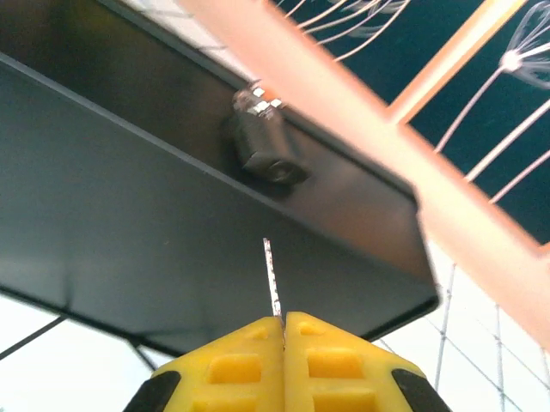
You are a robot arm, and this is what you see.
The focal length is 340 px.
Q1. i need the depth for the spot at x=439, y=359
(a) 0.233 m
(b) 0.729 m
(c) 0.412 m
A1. c

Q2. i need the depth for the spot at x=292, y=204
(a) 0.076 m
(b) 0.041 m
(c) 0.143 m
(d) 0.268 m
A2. c

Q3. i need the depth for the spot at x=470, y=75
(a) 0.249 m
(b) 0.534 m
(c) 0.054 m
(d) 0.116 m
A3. b

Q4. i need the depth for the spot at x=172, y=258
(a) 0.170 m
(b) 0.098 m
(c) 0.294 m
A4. a

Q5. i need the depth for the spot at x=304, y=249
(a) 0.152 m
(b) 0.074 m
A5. a

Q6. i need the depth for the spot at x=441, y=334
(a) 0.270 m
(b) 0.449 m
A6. b

